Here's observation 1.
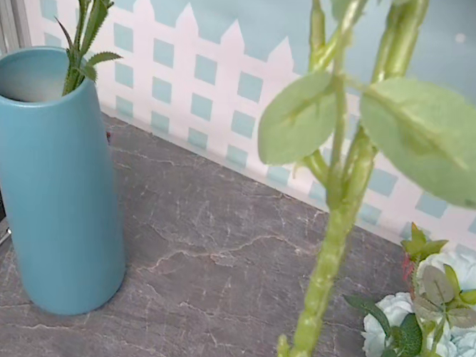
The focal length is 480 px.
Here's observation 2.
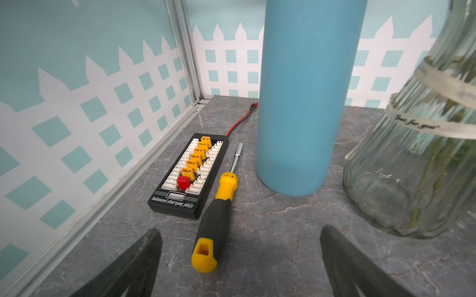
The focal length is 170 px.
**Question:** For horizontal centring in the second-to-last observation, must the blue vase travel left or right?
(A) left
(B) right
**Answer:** B

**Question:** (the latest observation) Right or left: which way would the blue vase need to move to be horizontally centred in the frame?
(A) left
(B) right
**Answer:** A

